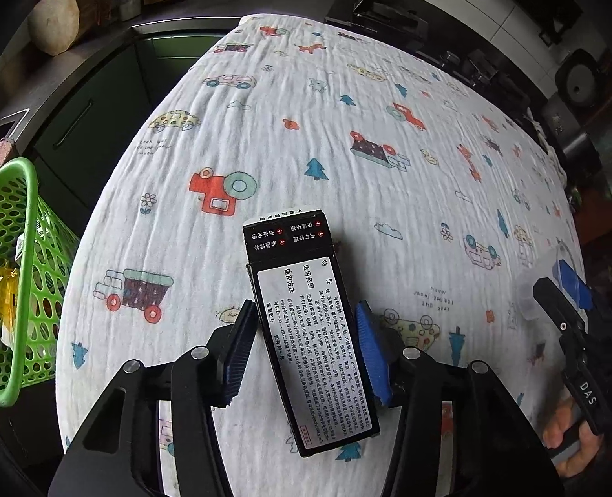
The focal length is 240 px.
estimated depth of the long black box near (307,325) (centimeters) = 11.0
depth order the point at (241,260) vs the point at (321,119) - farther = point at (321,119)
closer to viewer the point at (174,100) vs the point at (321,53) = point at (174,100)
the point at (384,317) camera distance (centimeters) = 14.0
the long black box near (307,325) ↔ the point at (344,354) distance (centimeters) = 2.3
